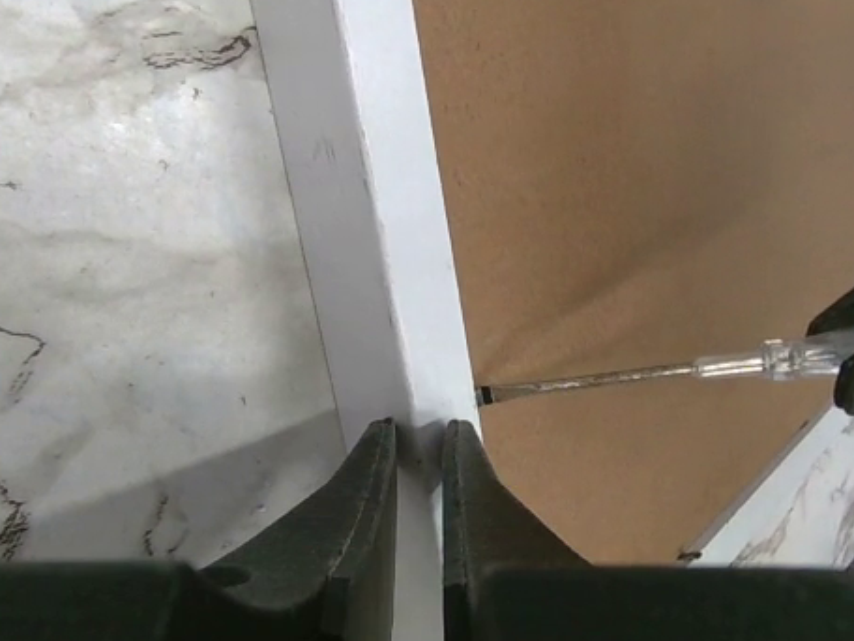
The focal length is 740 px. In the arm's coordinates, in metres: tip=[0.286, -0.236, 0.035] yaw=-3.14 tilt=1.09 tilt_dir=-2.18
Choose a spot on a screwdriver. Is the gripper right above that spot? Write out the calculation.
Screwdriver: pixel (815, 355)
Spot straight below the gripper: (424, 437)
Gap right in the image ≈ 0.070 m
Gap up in the image ≈ 0.016 m
Image right, in the arm's axes = (cos(yaw), sin(yaw)) = (cos(-3.14), sin(-3.14)) = (-1.000, -0.002)
Image up, in the arm's axes = (-sin(yaw), cos(yaw)) = (0.002, -1.000)
Move = gap right × image right + gap up × image up = 0.070 × (-1.000, -0.002) + 0.016 × (0.002, -1.000) = (-0.070, -0.016) m
Target = tip + move = (0.286, -0.236) + (-0.070, -0.016) = (0.216, -0.252) m
Length of the move = √((-0.070)² + (-0.016)²) = 0.072 m
Lined up (within 0.02 m)? 0.072 ≥ 0.02, so no
